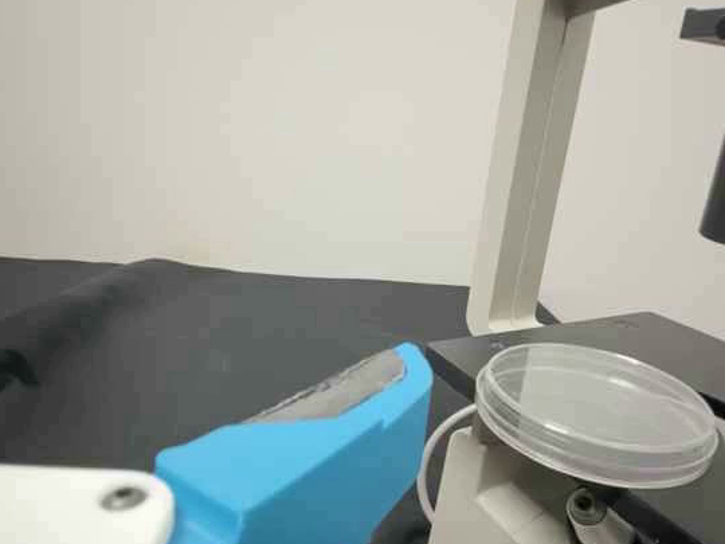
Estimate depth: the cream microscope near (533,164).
12.5 in
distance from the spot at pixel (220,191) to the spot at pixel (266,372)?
16.8 in
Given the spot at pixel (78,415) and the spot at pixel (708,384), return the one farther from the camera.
The spot at pixel (78,415)
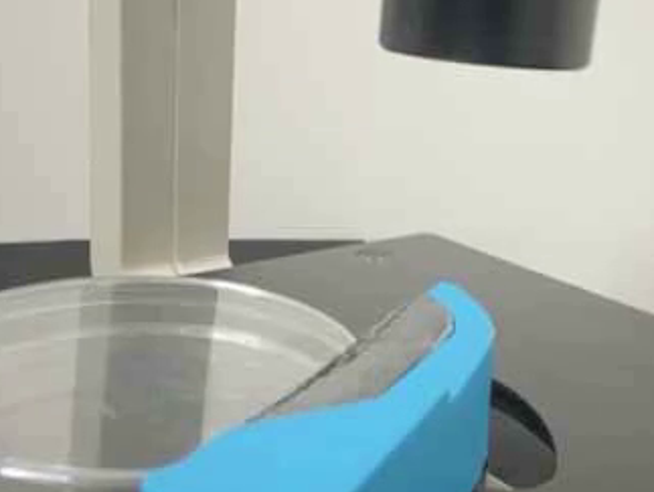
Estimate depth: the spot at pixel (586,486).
6.1 in
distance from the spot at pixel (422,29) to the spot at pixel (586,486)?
3.4 in
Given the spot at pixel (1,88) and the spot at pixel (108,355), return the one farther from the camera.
The spot at pixel (1,88)
